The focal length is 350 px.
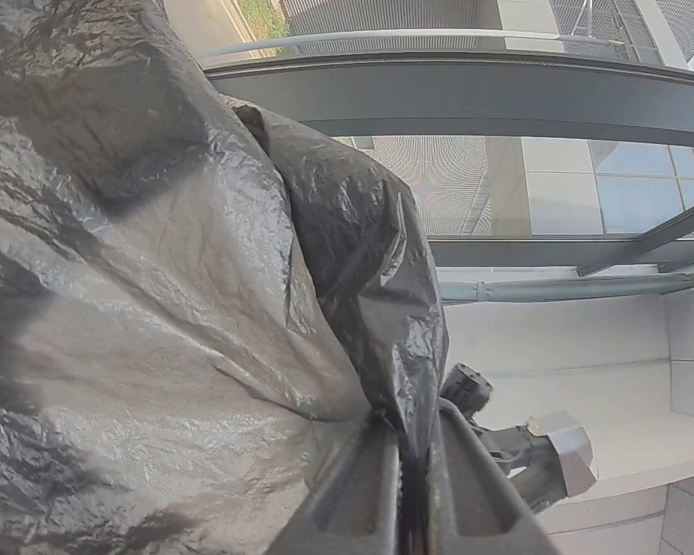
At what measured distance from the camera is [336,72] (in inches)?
25.93

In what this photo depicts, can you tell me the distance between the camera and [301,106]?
26.18 inches

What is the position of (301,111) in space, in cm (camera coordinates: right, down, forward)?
(-10.1, -33.1, 66.5)

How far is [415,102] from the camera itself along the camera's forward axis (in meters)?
0.620

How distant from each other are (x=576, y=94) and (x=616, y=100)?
0.095 m

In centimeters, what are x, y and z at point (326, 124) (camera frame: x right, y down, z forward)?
(-4.7, -30.6, 67.0)

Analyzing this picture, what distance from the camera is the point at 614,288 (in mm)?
2432

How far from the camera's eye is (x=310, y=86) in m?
0.666

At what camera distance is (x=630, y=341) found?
2660 mm

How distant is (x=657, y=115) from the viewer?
20.14 inches

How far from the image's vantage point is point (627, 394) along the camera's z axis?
259.8cm

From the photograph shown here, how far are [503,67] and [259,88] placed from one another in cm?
52.4

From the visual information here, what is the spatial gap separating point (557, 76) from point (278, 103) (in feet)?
1.945

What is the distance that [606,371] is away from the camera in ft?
8.772

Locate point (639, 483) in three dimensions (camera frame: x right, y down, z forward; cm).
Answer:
(172.2, 137.0, 158.3)
